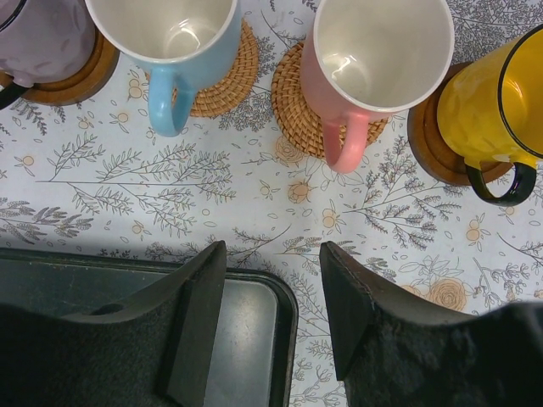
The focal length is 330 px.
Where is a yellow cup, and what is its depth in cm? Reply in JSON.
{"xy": [490, 103], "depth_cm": 21.4}
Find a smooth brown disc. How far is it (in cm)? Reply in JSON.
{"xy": [439, 161], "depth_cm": 29.2}
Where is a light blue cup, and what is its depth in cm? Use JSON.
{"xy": [183, 41], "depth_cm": 27.2}
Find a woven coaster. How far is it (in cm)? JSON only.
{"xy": [299, 122], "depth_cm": 28.7}
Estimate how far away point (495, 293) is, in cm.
31.5
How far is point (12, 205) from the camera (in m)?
0.281
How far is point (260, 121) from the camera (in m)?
0.290
